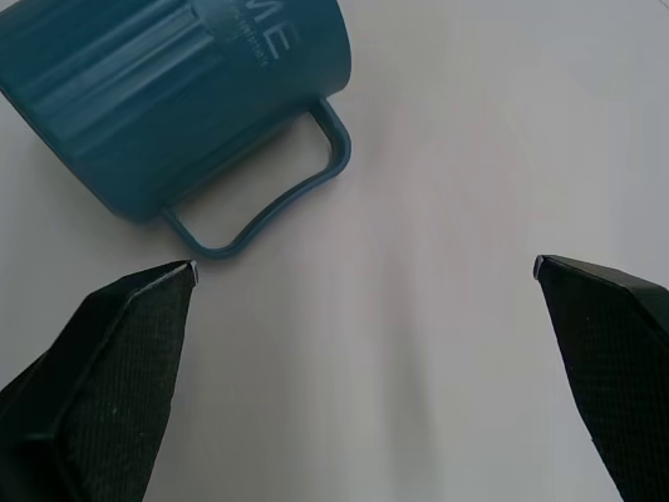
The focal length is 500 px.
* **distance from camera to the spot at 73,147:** 140 mm
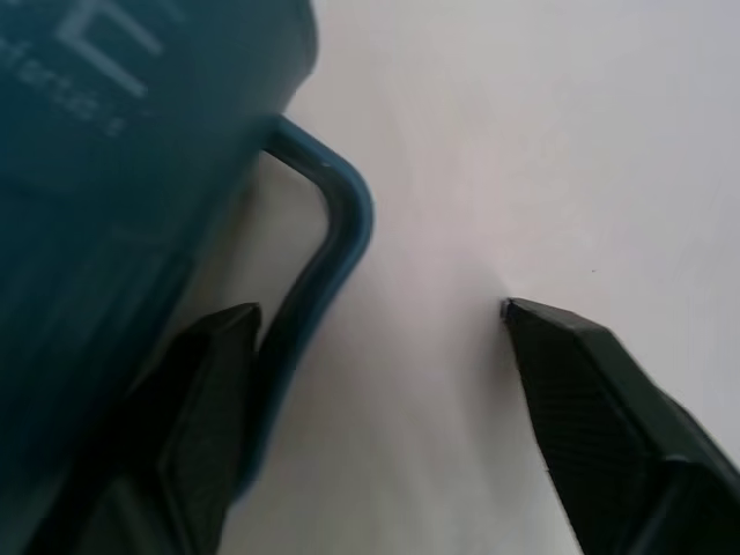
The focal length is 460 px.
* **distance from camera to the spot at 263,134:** 80 mm
